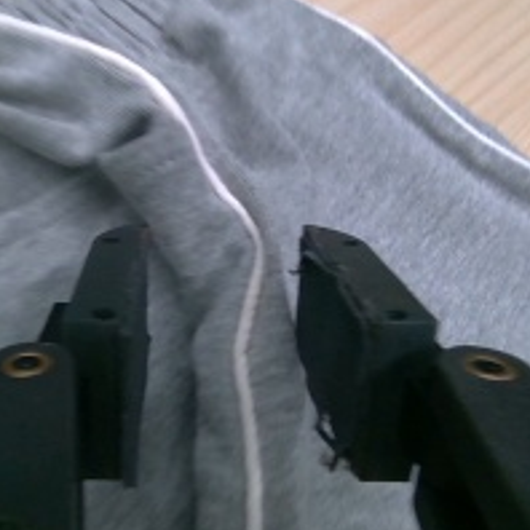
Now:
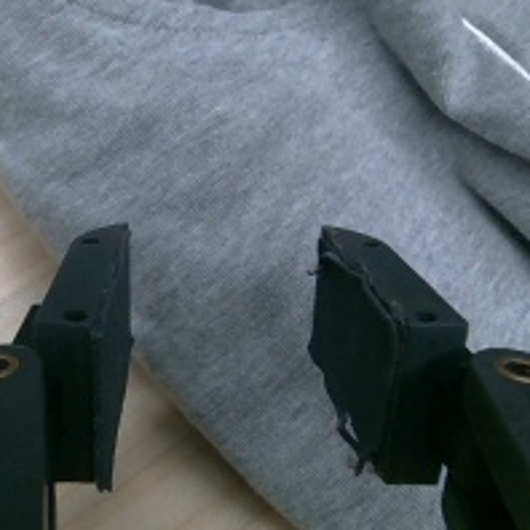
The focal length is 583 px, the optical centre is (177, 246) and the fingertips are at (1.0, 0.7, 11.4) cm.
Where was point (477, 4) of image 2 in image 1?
[312, 119]
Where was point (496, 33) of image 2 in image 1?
[332, 152]
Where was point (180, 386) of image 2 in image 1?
out of view
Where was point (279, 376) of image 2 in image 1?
out of view
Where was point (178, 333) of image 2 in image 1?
out of view
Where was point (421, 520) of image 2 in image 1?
out of view
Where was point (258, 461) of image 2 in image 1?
out of view
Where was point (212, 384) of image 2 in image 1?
out of view
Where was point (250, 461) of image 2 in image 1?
out of view
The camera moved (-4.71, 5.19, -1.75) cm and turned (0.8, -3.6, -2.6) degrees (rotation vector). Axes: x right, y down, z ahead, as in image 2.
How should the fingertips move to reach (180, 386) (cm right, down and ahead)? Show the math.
In image 1: out of view, so can't triangulate
Depth by eye ≈ 11.3 cm
Right of the camera = (x − centre x) × depth ÷ focal length = (180 − 177) × 11.3 ÷ 583 = 0.1 cm
Down from the camera = (y − centre y) × depth ÷ focal length = (386 − 246) × 11.3 ÷ 583 = 2.7 cm
Offset = (right, down, depth) − fingertips = (0.1, 2.7, 11.3) − (1.0, 0.7, 11.4) = (-0.9, 2.0, -0.1) cm
Between the fingers? no
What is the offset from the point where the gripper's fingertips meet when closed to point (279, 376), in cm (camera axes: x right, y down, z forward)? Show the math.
In image 1: out of view, so can't triangulate
Depth by eye ≈ 11.4 cm
Right of the camera = (x − centre x) × depth ÷ focal length = (279 − 177) × 11.4 ÷ 583 = 2.0 cm
Down from the camera = (y − centre y) × depth ÷ focal length = (376 − 246) × 11.4 ÷ 583 = 2.5 cm
Offset = (right, down, depth) − fingertips = (2.0, 2.5, 11.4) − (1.0, 0.7, 11.4) = (1.0, 1.8, 0.0) cm
Between the fingers? maybe
